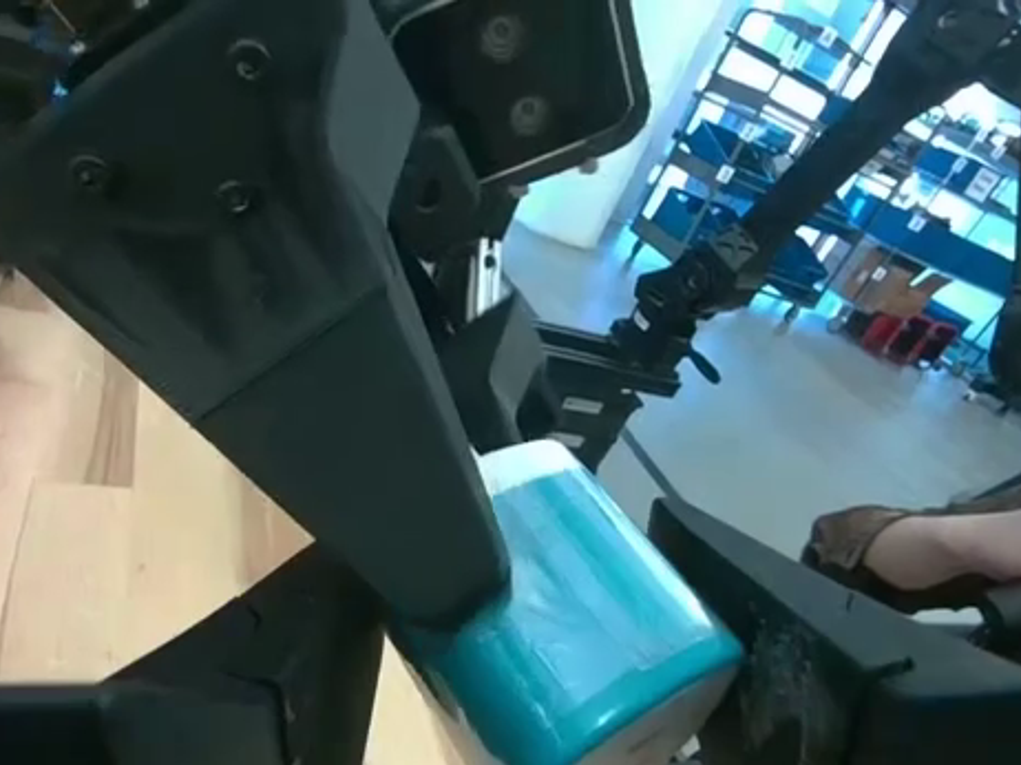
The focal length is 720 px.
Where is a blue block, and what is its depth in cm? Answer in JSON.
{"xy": [577, 682], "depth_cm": 6.9}
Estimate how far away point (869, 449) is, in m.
3.512
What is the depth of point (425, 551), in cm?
7.6
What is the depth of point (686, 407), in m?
3.067
